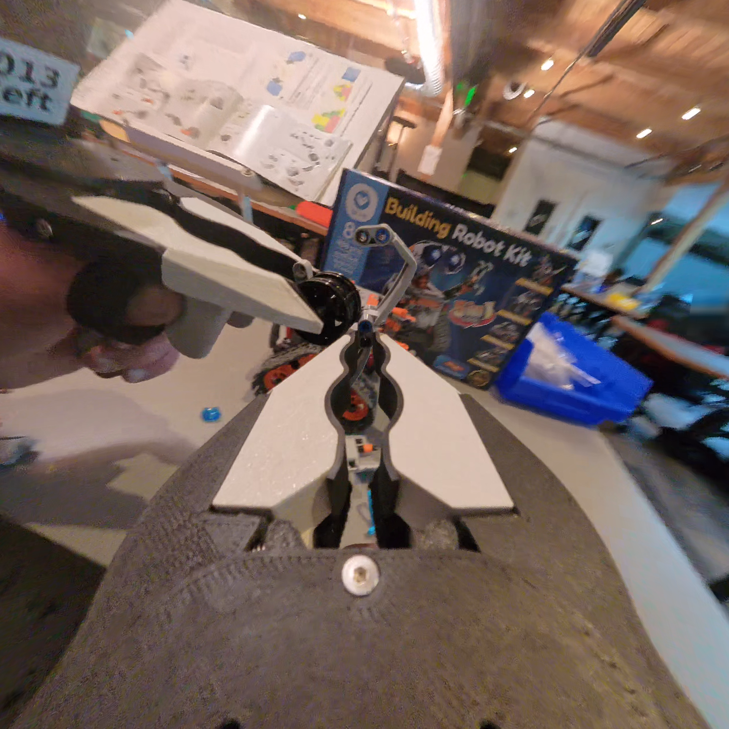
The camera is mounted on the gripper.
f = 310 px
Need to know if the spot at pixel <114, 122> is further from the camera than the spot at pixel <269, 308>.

Yes.

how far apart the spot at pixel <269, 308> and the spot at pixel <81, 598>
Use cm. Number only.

16.1

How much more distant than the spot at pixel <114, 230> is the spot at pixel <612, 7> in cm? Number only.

328.4

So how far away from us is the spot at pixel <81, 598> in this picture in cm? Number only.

14.1

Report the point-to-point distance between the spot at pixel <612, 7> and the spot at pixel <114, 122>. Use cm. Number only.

560.5

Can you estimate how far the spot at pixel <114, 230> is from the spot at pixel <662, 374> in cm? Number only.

280.0

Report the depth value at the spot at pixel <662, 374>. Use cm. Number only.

201.2

